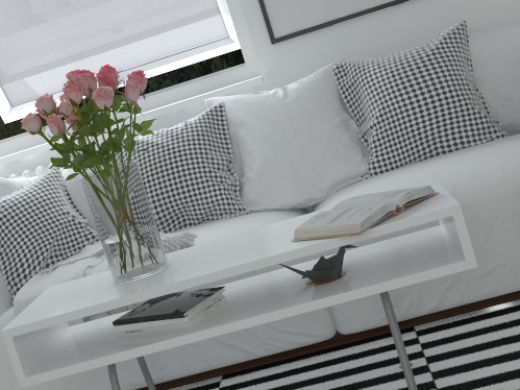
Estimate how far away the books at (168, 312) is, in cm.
256.5
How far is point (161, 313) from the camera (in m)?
2.556
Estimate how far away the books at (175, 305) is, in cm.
256.8
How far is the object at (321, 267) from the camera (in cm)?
247.6
